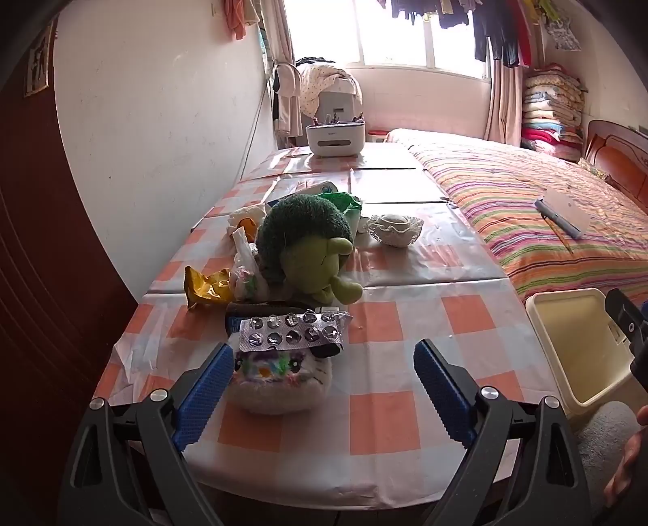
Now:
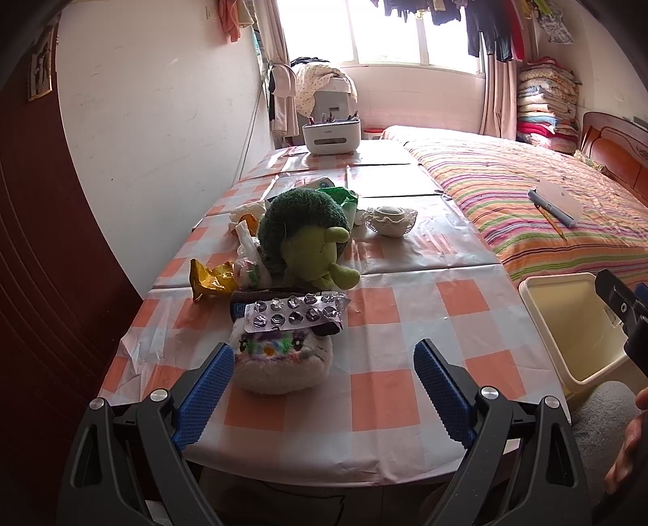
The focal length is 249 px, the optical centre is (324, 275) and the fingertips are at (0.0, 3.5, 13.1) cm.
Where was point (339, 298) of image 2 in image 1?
[340, 317]
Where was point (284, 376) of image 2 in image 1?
[280, 398]
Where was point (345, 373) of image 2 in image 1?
[345, 394]
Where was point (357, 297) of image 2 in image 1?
[359, 311]
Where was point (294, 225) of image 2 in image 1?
[294, 234]
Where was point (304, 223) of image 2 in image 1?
[305, 233]
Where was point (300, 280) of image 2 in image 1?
[299, 292]
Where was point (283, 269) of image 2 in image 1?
[282, 279]
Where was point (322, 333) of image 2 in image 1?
[322, 354]
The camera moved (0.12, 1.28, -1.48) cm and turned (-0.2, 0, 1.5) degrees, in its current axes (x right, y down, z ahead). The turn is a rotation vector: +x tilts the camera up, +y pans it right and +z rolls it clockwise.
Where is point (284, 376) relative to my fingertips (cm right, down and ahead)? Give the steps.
Same point in image 1: (280, 398)
Lens distortion: too large to triangulate
Depth by eye ~ 18.1 cm
Right of the camera ~ -3.1 cm
Down from the camera ~ 7.9 cm
Offset = (right, down, depth) - fingertips = (-3.1, 7.9, 18.1) - (0.0, 3.5, 13.1) = (-3.1, 4.4, 5.0) cm
Between the fingers? no
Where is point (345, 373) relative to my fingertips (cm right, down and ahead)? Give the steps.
Same point in image 1: (345, 394)
Lens distortion: too large to triangulate
Depth by eye ~ 21.4 cm
Right of the camera ~ 2.0 cm
Down from the camera ~ 8.9 cm
Offset = (right, down, depth) - fingertips = (2.0, 8.9, 21.4) - (0.0, 3.5, 13.1) = (2.0, 5.4, 8.3) cm
Between the fingers? no
